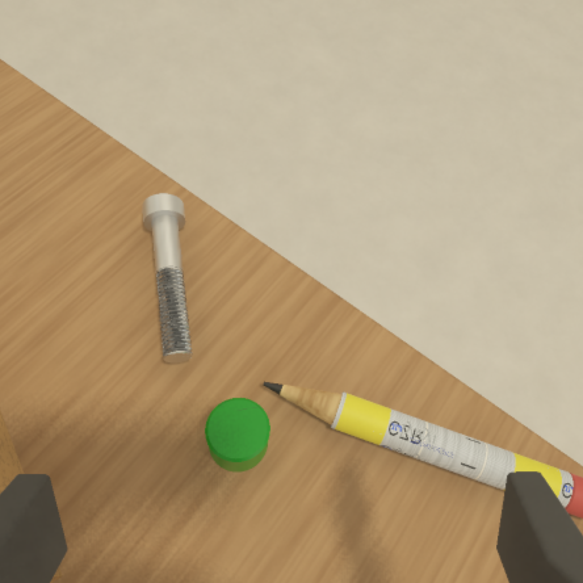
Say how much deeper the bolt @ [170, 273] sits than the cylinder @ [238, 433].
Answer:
Behind the cylinder @ [238, 433], at a greater camera distance, sits the bolt @ [170, 273], by 1.5 inches.
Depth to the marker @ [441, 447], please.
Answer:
From the lens, the marker @ [441, 447] is about 8.2 inches away.
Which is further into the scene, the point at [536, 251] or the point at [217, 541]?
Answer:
From the camera's viewpoint, the farther of the point at [536, 251] and the point at [217, 541] is the point at [536, 251].
